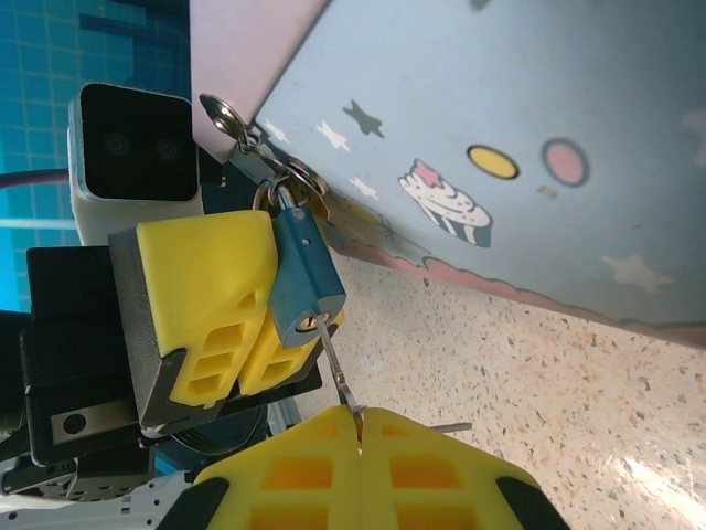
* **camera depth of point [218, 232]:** 10.3 cm
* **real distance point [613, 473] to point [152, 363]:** 15.1 cm
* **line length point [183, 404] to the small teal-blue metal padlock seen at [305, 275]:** 5.7 cm
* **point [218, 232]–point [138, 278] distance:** 2.5 cm
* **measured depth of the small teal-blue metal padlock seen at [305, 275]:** 10.0 cm
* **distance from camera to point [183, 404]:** 12.2 cm
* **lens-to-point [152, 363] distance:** 10.5 cm
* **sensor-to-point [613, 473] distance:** 14.6 cm
